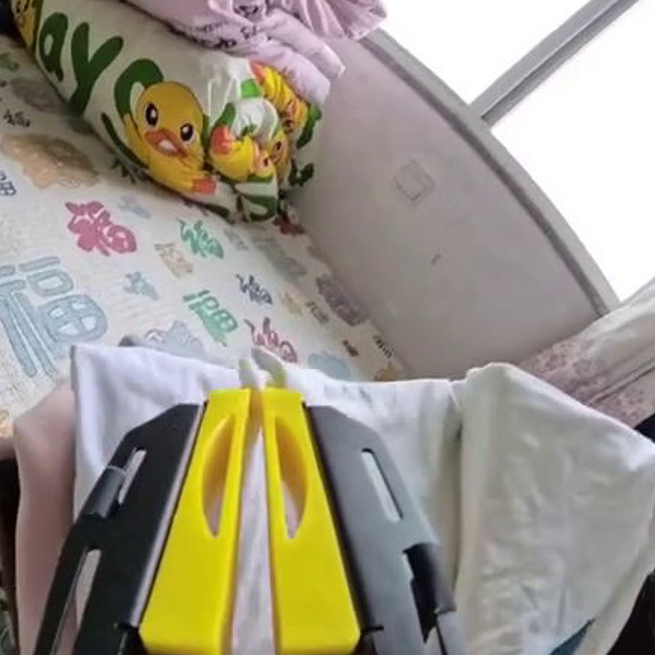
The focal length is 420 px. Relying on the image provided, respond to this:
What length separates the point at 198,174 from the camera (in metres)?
0.813

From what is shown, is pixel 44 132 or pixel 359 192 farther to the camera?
pixel 359 192

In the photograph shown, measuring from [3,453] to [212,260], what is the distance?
0.619 meters

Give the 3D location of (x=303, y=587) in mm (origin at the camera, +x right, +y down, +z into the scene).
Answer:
(-3, 44, 64)

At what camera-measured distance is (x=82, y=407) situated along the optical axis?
0.172m

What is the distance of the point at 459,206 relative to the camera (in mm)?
1119

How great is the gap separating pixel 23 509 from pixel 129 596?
19.1cm

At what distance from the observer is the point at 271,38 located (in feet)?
2.385

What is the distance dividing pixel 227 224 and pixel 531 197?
0.835 metres

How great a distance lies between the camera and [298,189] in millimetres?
1265

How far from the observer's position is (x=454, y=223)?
1127 millimetres

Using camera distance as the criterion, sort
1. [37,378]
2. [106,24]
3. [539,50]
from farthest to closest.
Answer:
1. [539,50]
2. [106,24]
3. [37,378]

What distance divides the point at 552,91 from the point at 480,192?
48.9cm

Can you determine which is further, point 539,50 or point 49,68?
point 539,50

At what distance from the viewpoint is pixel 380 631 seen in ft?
0.189

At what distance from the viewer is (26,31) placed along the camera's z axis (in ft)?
2.423

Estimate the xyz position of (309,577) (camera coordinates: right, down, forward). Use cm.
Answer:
(-0.2, 4.3, 6.6)

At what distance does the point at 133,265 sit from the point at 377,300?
0.765 meters

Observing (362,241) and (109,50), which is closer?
(109,50)

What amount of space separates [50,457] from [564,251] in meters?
1.220

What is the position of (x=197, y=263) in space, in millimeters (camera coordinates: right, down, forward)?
(-237, -121, 760)

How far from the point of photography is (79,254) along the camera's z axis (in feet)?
1.735

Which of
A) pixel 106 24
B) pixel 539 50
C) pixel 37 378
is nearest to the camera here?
pixel 37 378
